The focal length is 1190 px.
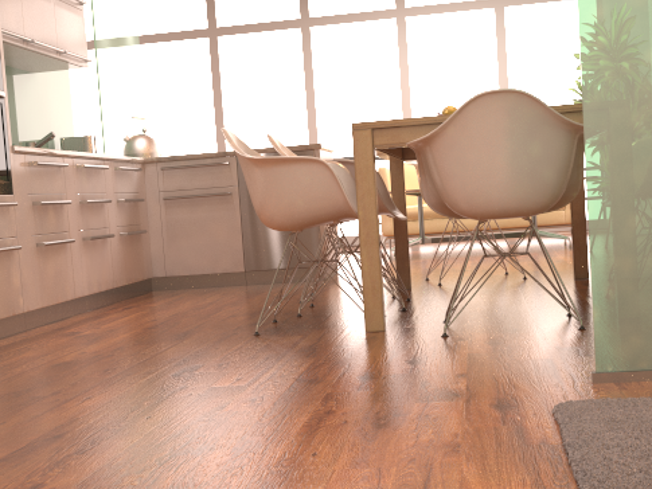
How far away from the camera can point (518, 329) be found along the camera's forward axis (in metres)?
4.40

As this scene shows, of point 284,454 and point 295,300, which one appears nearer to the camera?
point 284,454

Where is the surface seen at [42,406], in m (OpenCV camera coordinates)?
(-0.81, 0.46, 3.31)

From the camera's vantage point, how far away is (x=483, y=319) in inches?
191

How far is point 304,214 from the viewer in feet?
15.7

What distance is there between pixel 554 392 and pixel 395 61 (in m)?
10.1

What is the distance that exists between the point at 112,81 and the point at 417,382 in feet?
23.3

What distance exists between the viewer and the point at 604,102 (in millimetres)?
3085

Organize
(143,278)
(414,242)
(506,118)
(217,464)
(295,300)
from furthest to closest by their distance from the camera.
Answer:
1. (414,242)
2. (143,278)
3. (295,300)
4. (506,118)
5. (217,464)

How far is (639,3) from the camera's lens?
121 inches

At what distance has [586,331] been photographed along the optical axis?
4224mm

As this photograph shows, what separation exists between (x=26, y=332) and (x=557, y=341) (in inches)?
108

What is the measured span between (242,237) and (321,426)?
519 cm

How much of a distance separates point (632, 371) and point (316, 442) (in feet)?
3.19

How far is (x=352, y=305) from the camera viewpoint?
5.85m

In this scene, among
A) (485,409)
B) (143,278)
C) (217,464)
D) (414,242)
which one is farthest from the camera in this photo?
(414,242)

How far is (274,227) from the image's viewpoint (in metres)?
4.90

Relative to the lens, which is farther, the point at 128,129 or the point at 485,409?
the point at 128,129

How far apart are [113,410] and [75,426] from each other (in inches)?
8.7

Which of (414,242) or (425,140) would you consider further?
(414,242)

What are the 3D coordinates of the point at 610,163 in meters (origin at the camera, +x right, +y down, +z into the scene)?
(0.72, -0.20, 3.09)

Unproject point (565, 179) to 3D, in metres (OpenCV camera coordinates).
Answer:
(0.86, -0.23, 4.37)

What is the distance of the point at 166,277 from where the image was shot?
26.2 feet
